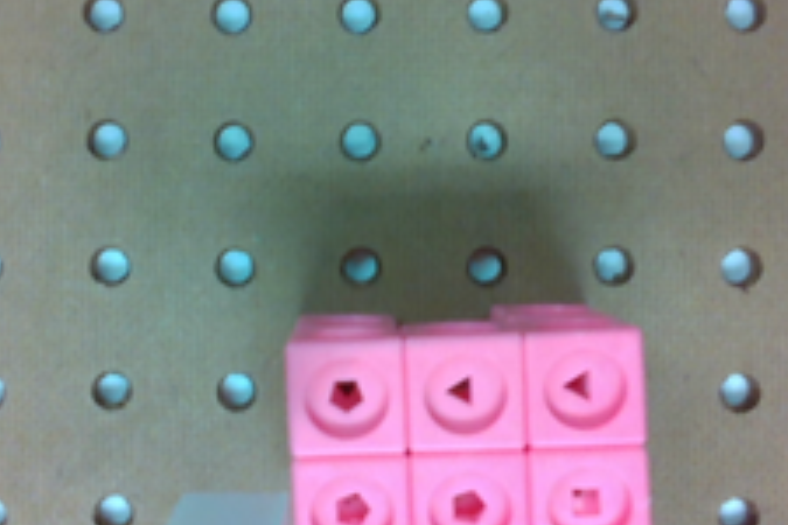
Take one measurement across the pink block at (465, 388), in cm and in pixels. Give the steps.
Physical span ≈ 1.8 cm
Endpoints: (408, 388), (520, 388)
Apparent span = 520 − 408 = 112 px
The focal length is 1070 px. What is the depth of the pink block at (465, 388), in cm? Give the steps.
Distance = focal length × physical span / apparent span = 1070 × 1.8 / 112 = 17.2 cm
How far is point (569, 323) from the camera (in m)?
0.188
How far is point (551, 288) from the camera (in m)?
0.216
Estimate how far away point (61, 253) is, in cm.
21.6
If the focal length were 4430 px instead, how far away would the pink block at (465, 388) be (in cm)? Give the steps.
Distance = focal length × physical span / apparent span = 4430 × 1.8 / 112 = 71.2 cm
